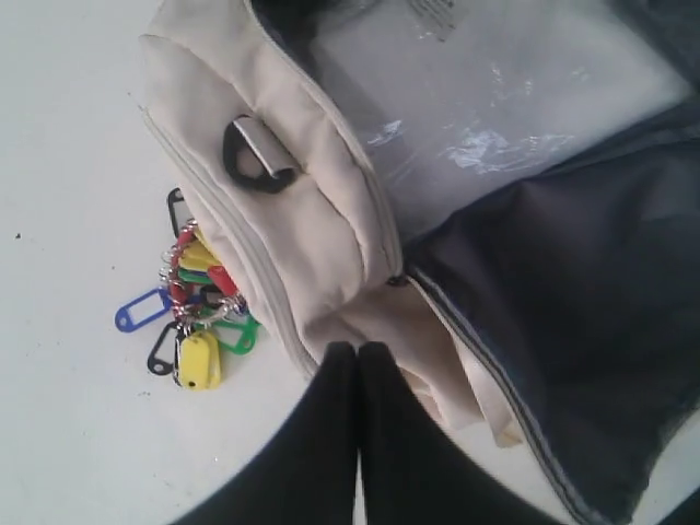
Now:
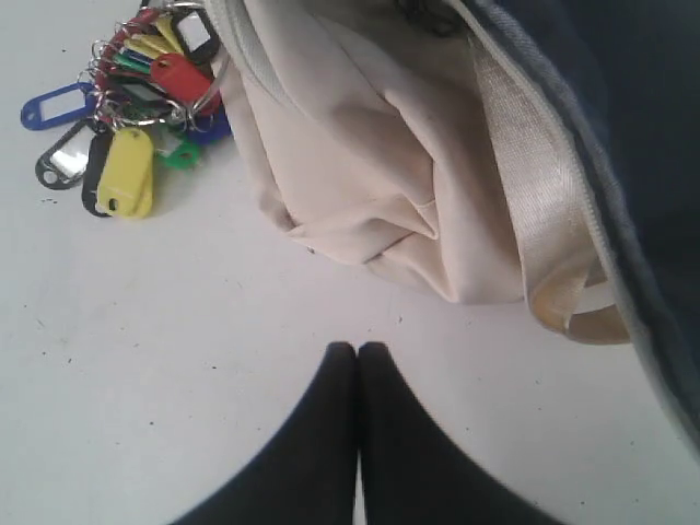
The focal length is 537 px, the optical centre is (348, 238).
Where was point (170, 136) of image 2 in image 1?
[226, 331]
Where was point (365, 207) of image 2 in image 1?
hidden
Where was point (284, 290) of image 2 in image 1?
hidden
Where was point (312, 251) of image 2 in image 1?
hidden
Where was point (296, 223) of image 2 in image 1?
hidden
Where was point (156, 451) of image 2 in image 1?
out of view
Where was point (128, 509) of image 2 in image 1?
out of view
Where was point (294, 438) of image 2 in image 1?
on the gripper
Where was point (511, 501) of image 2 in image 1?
on the gripper
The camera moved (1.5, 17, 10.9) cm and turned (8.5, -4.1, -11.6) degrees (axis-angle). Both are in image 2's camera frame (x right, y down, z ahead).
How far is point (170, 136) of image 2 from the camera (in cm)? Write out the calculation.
In image 1: (226, 331)
Lens distortion: small
With the camera's turn undone = (226, 331) rotated by (-8.5, 4.1, 11.6) degrees = (238, 390)
Disparity in y = 390 - 136 = 254 px
Pixels from centre = 390 - 238 = 152 px
Depth = (focal length · move down - pixels from centre · move ahead) / disparity = (537 · 17 - 152 · 10.9) / 254 = (9129 - 1656.8) / 254 = 7472.2 / 254 = 29.4 cm
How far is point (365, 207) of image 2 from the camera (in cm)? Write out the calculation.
In image 1: hidden, so can't triangulate
Depth by eye ≈ 23.8 cm
